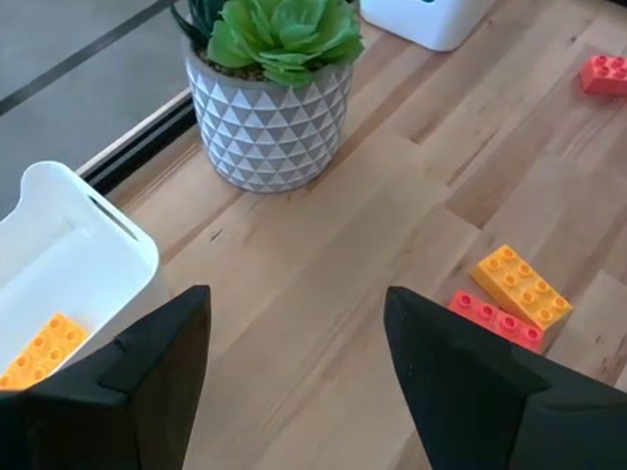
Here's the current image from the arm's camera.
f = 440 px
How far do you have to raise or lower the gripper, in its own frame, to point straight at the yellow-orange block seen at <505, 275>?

down 84 mm

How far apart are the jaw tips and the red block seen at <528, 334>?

266 mm

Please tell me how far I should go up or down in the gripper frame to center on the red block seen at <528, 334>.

down 115 mm

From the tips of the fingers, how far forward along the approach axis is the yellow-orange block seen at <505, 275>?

196 mm

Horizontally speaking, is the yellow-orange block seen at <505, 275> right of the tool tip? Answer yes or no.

yes

